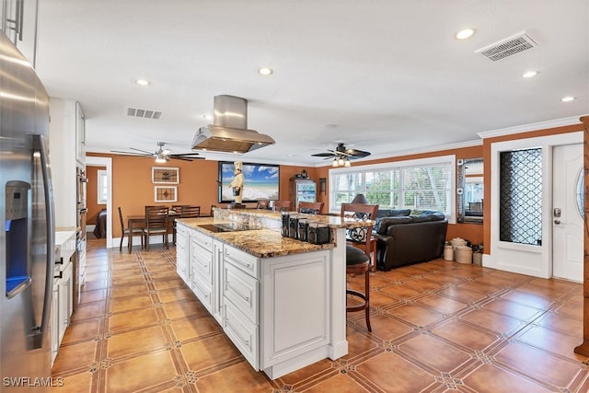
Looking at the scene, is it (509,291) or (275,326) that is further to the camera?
(509,291)

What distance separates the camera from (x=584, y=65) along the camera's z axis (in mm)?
2377

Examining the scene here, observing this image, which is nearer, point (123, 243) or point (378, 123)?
point (378, 123)

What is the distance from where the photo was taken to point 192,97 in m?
3.16

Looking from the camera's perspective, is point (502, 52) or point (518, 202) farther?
point (518, 202)

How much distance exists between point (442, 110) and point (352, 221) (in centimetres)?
231

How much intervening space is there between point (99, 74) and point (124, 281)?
9.34 feet

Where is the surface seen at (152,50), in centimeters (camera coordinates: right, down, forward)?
(-107, -110, 213)

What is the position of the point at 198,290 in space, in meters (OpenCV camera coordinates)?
(-1.05, 1.02, 3.08)

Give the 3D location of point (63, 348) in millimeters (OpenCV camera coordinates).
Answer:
(-1865, 1224, 2285)

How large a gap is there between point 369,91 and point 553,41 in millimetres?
1439

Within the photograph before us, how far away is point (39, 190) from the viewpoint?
3.57 ft

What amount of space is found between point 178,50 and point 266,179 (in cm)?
679

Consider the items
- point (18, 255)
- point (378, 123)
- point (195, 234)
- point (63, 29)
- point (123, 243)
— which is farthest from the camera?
point (123, 243)

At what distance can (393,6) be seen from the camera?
1.65m

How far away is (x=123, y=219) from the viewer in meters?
6.80

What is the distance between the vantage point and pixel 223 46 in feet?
6.86

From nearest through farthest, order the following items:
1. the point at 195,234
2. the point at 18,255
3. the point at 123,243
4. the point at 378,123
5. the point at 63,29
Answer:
the point at 18,255 → the point at 63,29 → the point at 195,234 → the point at 378,123 → the point at 123,243

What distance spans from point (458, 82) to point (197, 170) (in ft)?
21.5

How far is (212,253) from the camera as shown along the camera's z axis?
263 centimetres

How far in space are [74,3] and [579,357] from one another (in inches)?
166

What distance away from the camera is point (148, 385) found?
187cm

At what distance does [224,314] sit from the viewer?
239cm
